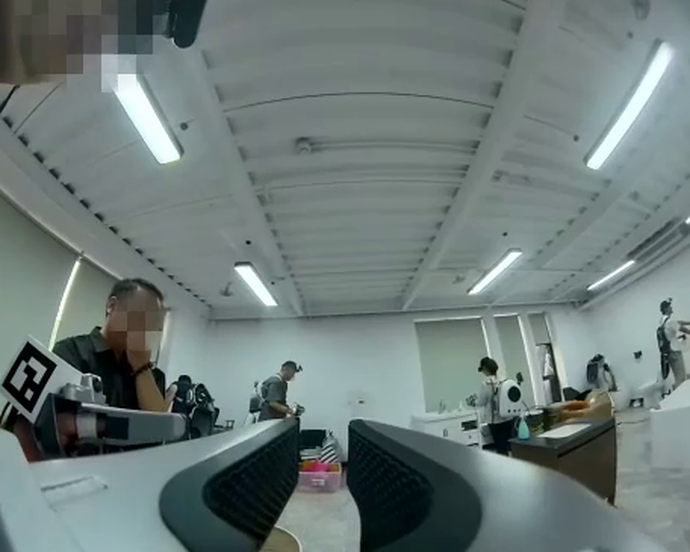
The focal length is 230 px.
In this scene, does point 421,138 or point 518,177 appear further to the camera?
point 518,177

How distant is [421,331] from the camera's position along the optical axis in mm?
4071

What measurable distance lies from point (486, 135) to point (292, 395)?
408.8 centimetres

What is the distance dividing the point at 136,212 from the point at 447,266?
3.872 m

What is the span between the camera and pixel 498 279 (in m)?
3.630

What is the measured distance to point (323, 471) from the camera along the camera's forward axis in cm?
217.7

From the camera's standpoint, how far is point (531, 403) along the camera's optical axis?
3379mm

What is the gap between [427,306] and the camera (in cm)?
405.9

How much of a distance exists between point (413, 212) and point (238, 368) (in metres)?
3.681

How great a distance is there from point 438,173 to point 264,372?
378.6 centimetres

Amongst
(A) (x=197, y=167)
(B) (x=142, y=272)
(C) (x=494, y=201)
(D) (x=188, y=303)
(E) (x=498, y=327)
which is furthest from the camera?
(E) (x=498, y=327)

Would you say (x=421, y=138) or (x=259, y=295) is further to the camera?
(x=259, y=295)

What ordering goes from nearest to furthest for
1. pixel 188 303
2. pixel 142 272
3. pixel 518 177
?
pixel 518 177 < pixel 142 272 < pixel 188 303

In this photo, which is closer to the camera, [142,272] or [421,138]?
[421,138]

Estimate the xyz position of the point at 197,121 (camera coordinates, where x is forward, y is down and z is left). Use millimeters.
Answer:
(1177, -1021, 910)

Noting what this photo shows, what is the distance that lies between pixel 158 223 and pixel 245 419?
3.244 m

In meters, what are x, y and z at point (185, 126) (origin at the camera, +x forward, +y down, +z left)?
(1.235, -1.063, 1.053)

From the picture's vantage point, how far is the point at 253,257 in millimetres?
2730

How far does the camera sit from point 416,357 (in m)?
3.812

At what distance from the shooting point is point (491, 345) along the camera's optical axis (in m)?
3.925

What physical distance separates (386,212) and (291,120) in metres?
1.211

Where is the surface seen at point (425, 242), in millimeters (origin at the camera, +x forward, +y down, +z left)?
(2698, -411, -969)

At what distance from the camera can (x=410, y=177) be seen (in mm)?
1870
